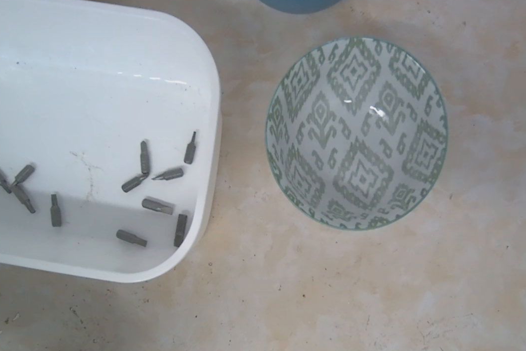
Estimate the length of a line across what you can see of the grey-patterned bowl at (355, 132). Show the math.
Physical size ≈ 11.9 cm
Edges: (265, 133), (447, 133)
Size in pixels = 447 - 265 = 182 px
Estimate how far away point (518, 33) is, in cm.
26.9
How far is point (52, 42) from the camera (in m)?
0.266
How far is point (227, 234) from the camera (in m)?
0.275
